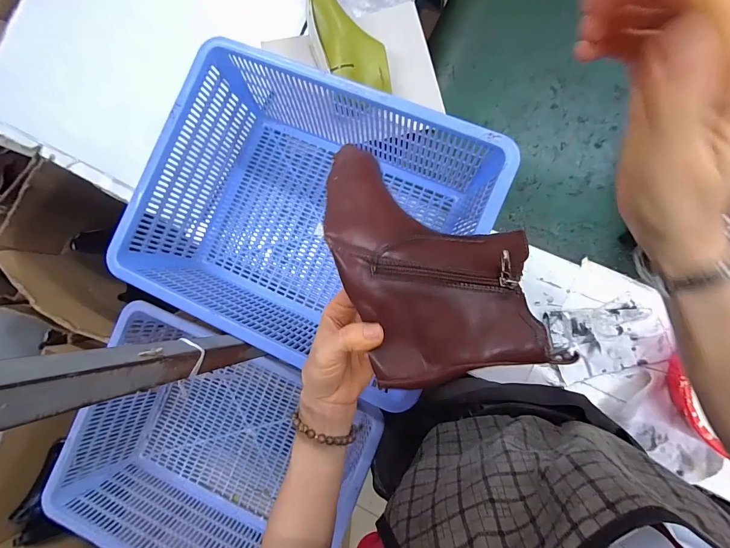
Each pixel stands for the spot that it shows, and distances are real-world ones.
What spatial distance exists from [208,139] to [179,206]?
11.7 centimetres

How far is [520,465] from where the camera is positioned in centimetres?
24.8

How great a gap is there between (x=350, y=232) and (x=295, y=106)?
1.230 feet

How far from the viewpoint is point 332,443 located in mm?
329

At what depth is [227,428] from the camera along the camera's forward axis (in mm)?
686

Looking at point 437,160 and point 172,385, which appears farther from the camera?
point 172,385

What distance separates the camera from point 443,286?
0.883 feet

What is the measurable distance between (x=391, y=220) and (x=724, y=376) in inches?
10.63

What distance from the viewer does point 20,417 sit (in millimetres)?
191

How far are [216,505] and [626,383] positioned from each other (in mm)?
759

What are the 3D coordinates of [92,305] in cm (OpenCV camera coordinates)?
(-88.6, 10.1, 110.1)

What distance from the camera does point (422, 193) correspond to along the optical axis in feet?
1.90

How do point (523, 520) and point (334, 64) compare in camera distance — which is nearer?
point (523, 520)

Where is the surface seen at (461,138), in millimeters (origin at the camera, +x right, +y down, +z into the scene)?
(127, -177, 444)

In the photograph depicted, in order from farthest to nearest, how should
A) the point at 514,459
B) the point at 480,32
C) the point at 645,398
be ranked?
the point at 480,32, the point at 645,398, the point at 514,459

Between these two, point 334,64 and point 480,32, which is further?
point 480,32

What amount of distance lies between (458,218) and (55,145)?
79.6 cm

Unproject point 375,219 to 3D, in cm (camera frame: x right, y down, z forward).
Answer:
(0.9, -4.8, 30.0)

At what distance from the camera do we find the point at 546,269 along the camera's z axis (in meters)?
0.55

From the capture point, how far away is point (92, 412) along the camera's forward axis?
1.877 ft

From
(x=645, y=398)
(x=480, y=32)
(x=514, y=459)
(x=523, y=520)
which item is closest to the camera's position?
(x=523, y=520)

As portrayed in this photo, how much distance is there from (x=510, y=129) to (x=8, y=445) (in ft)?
4.74

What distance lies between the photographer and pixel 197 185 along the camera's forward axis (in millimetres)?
561
